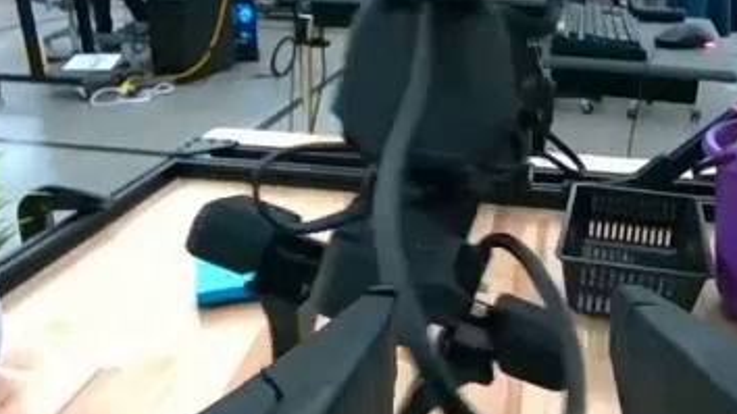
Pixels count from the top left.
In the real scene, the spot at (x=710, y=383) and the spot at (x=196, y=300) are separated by 0.505 m, point to point.
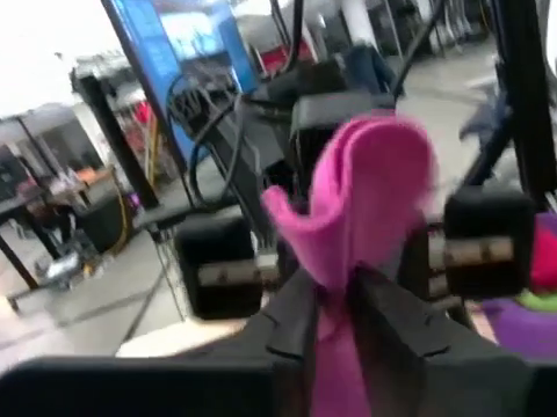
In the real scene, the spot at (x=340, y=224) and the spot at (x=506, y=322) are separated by 0.294 m, point to point.
